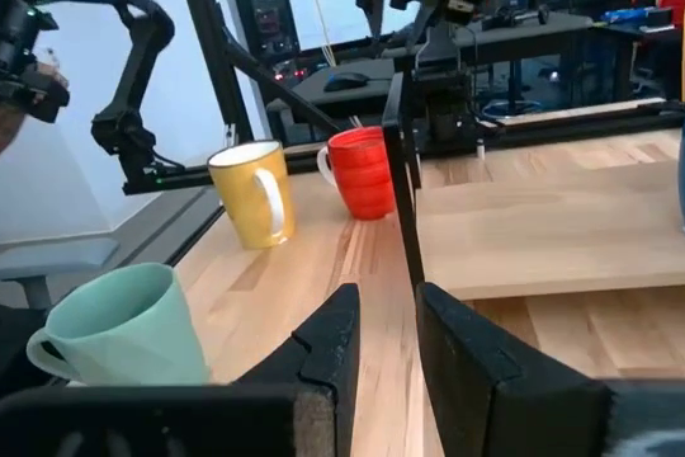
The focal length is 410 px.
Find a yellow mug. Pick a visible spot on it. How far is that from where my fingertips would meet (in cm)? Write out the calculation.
Where the fingertips would meet: pixel (391, 300), depth ~ 10.9 cm
Yellow mug: pixel (246, 166), depth ~ 46.4 cm
Ahead = object depth - fingertip depth = 46.4 - 10.9 = 35.5 cm
Right of the fingertips ~ -12.8 cm
Down from the fingertips ~ -9.0 cm
Distance = sqrt(ahead**2 + right**2 + down**2) = sqrt(35.5**2 + (-12.8)**2 + (-9.0)**2) = 38.8 cm
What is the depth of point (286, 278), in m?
0.459
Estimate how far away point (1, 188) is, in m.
2.676
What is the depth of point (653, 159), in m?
0.555
